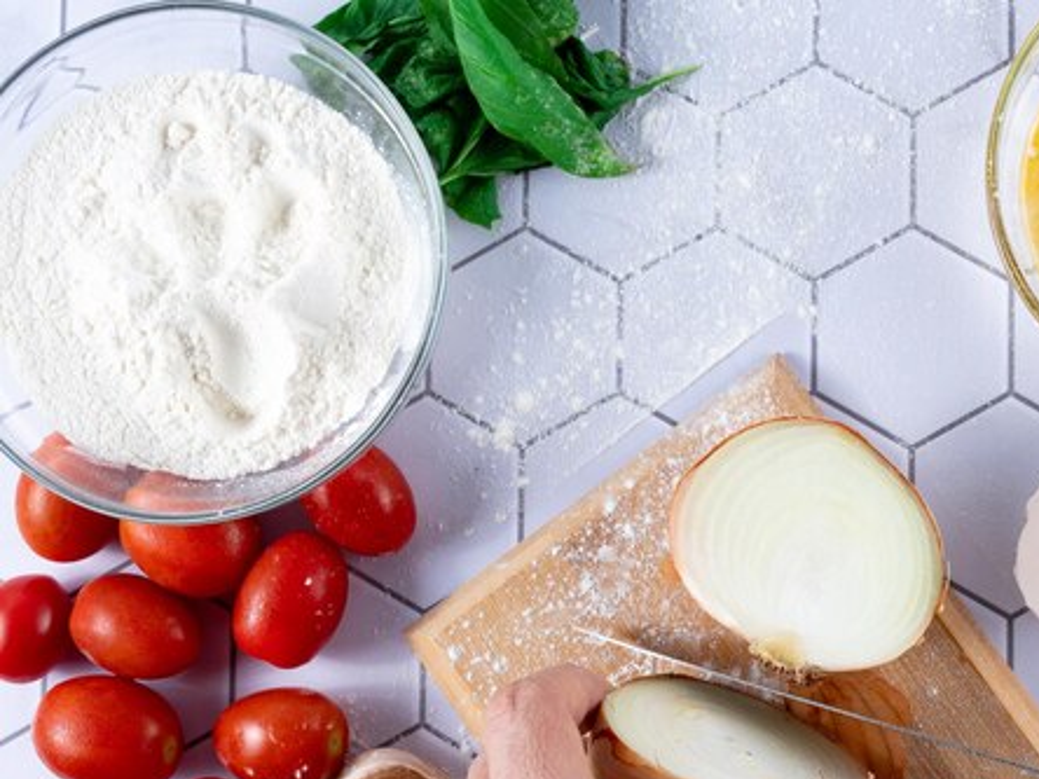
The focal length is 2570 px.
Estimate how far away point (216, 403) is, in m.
0.671
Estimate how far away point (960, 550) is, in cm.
71.1
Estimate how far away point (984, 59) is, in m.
0.717
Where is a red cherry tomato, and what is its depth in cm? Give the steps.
Position in the image: (108, 735)
Edges: (36, 719), (181, 752)
Span in the image = √((181 - 36)² + (752 - 719)²) = 149 px
Actual span ≈ 4.1 cm
Depth = focal length · actual span / span in the image = 2570 · 4.1 / 149 = 70.7 cm
